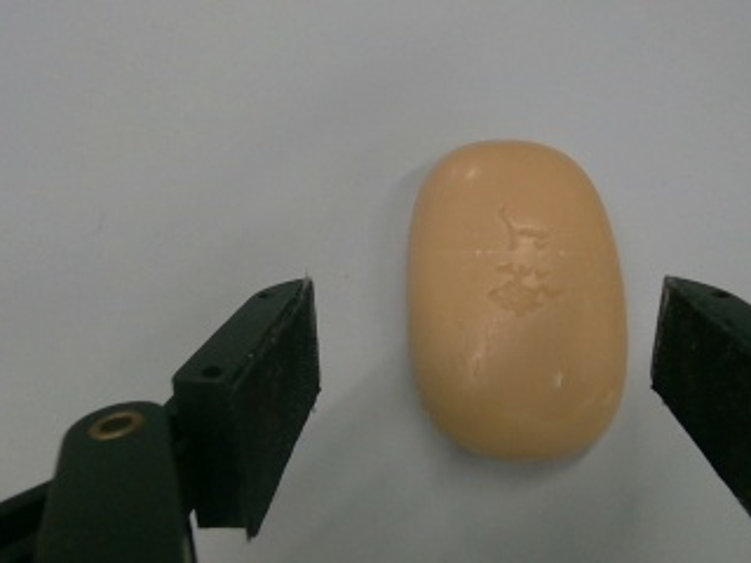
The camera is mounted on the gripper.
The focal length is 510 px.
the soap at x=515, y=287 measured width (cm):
5.5
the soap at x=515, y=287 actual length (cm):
8.8
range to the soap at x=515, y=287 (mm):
127
